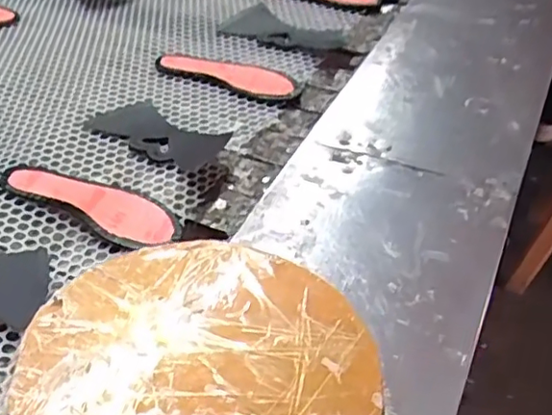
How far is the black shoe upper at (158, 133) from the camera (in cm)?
76.4
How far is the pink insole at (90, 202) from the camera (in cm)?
65.4
